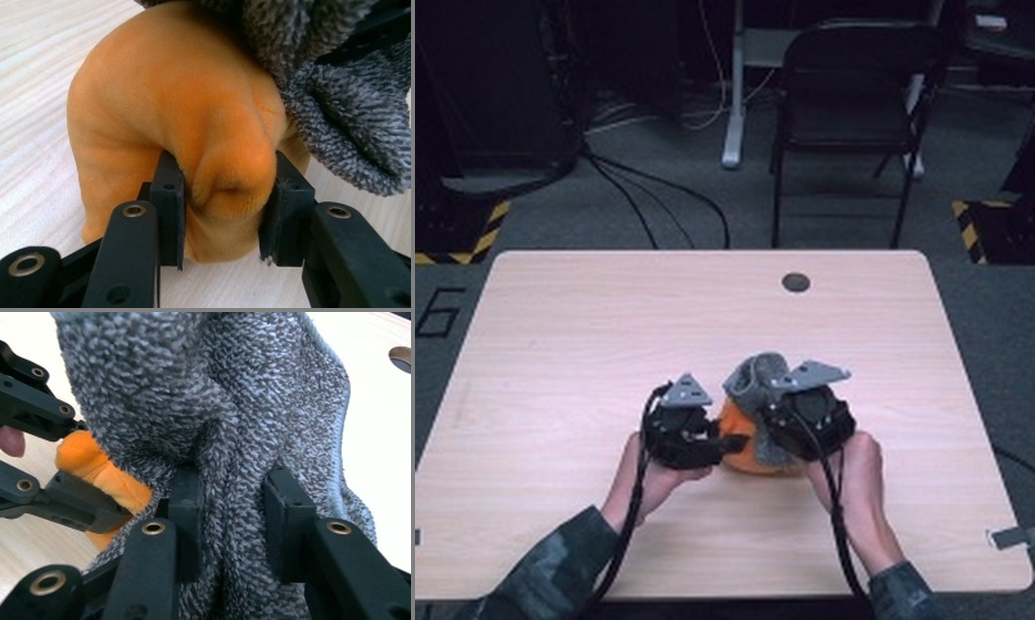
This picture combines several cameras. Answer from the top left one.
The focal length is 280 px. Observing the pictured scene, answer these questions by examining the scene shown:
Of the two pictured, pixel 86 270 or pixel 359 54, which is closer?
pixel 86 270

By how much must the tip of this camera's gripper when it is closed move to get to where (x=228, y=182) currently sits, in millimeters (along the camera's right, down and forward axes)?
(1, 0, -39)

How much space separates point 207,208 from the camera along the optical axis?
0.272 ft

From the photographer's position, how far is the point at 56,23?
0.813 ft

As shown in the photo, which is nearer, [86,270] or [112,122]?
[86,270]

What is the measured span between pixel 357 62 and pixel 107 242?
91 millimetres

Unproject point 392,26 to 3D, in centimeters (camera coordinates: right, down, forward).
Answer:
(5.4, -3.7, 8.2)

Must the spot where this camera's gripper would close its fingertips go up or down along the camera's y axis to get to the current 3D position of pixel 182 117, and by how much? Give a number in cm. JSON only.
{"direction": "up", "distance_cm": 1.8}

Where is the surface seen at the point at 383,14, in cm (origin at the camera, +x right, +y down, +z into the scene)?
(5.1, -4.0, 8.1)

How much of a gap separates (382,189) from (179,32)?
7.6 cm

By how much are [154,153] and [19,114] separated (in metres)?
0.144

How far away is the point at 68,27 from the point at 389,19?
10.12 inches

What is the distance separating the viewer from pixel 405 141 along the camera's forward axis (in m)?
0.081

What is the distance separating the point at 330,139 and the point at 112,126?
0.237 ft

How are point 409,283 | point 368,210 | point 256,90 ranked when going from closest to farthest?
point 409,283
point 256,90
point 368,210

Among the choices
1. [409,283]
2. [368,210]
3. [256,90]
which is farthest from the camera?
[368,210]

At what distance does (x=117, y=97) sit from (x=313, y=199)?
64 mm

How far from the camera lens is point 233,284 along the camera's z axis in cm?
16.2

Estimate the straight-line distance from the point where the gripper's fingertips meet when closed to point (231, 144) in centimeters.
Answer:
4.3

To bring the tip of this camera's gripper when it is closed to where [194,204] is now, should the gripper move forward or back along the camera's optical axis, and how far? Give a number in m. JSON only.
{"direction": "back", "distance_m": 0.028}

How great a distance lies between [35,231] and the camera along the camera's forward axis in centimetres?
14.9

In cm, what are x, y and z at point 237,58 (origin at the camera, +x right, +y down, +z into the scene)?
(1.0, -2.8, 8.3)

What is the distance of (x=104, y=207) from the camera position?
4.51 inches

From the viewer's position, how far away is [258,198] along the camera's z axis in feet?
0.253

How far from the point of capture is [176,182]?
7.9 cm

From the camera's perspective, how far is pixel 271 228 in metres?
0.082

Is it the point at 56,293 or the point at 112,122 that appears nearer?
the point at 56,293
